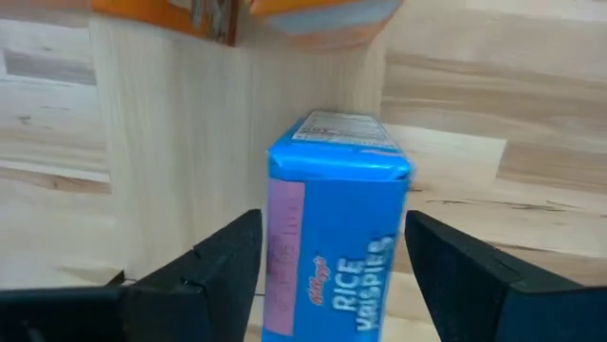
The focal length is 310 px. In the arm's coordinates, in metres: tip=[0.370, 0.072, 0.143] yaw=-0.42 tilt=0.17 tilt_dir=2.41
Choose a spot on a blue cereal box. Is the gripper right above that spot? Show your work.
Blue cereal box: pixel (338, 248)
Where the gripper would land: (339, 223)
Gap right in the image ≈ 0.000 m
Gap up in the image ≈ -0.002 m
Image right, in the arm's axes = (cos(yaw), sin(yaw)) = (cos(-0.42), sin(-0.42)) = (0.913, -0.408)
Image up, in the arm's axes = (-sin(yaw), cos(yaw)) = (0.408, 0.913)
Move = gap right × image right + gap up × image up = 0.000 × (0.913, -0.408) + (-0.002) × (0.408, 0.913) = (-0.001, -0.002) m
Target = tip + move = (0.370, 0.072) + (-0.001, -0.002) = (0.369, 0.070) m
Length of the move = √((-0.001)² + (-0.002)²) = 0.002 m
Lined up (within 0.02 m)? 0.002 < 0.02, so yes
